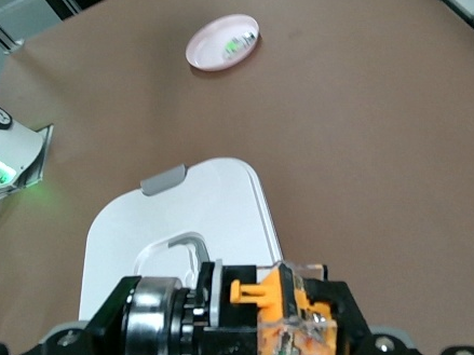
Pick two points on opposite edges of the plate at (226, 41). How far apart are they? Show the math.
Actual size ≈ 18.2 cm
Edge pixels: (187, 61), (258, 25)
Apparent size = sqrt((258 - 187)^2 + (61 - 25)^2) = 80 px
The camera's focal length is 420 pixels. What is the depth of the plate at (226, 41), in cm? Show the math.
Depth = focal length * actual size / apparent size = 420 * 18.2 / 80 = 95.5 cm
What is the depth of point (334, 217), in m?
0.608
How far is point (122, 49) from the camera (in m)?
1.156
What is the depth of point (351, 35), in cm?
85.2
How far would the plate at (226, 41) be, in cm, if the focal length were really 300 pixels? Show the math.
Depth = focal length * actual size / apparent size = 300 * 18.2 / 80 = 68.2 cm
